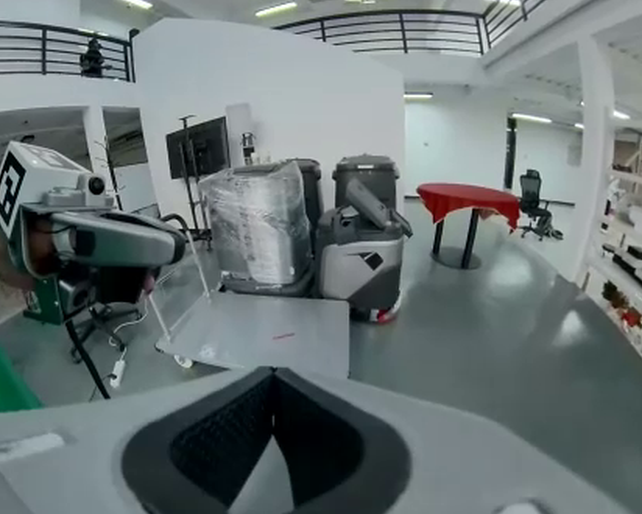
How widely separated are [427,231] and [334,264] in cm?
245.3

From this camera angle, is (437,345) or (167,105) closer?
(437,345)

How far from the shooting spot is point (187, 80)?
2.548m

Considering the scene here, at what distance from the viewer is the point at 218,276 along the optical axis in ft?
7.326

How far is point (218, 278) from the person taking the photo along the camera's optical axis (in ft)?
7.265

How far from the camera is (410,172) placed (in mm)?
5179

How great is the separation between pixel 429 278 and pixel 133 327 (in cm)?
261.6

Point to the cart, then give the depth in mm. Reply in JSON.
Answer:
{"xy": [270, 332], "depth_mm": 1296}

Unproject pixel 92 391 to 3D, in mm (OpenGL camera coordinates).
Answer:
(-1306, -832, -889)

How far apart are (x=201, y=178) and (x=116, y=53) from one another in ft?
9.878

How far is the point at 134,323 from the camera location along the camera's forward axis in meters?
1.512

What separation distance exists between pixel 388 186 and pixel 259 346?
5.454 ft

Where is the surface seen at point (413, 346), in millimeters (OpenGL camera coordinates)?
(593, -556, -1437)

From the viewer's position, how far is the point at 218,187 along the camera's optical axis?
1.465 m

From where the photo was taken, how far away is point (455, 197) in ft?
6.369

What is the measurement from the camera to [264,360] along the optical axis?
1.104 m

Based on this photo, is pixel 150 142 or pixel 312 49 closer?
pixel 312 49

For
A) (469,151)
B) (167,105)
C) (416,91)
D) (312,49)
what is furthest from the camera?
(469,151)
